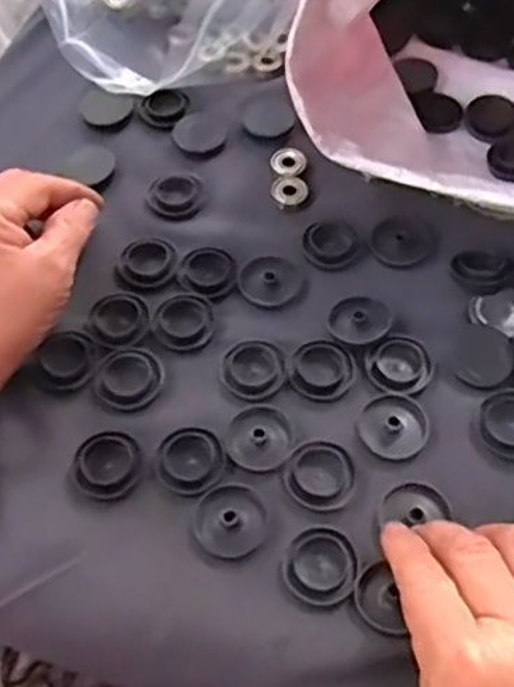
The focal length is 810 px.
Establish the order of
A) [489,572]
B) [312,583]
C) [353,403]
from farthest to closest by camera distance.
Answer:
[353,403] > [312,583] > [489,572]

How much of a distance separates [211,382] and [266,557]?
0.091 m

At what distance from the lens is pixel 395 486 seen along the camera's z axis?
0.382 m

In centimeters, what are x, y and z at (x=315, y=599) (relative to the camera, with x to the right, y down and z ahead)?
(2.5, 11.0, 35.7)

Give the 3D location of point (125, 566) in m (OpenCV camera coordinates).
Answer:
(-0.058, 0.098, 0.367)

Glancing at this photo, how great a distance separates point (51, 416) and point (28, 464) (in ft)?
0.087

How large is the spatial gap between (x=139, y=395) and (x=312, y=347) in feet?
0.299

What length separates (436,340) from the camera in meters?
0.422

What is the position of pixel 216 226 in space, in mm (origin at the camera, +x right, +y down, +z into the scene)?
(-23, -68, 464)

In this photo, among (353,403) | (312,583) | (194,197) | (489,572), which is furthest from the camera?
(194,197)

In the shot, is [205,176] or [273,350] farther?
[205,176]

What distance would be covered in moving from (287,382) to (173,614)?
0.400 feet

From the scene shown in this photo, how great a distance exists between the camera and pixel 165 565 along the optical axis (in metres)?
0.368

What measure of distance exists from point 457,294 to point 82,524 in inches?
8.87

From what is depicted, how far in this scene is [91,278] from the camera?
457 millimetres

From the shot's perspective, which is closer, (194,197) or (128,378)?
(128,378)

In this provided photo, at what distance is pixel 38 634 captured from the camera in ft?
1.192

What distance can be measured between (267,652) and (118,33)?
43.4cm

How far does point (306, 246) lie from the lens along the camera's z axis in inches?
17.90

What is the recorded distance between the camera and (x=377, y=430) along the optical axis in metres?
0.398

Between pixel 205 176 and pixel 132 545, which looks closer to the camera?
pixel 132 545

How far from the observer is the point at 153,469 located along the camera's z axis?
393 millimetres

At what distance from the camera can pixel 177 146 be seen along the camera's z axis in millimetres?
495
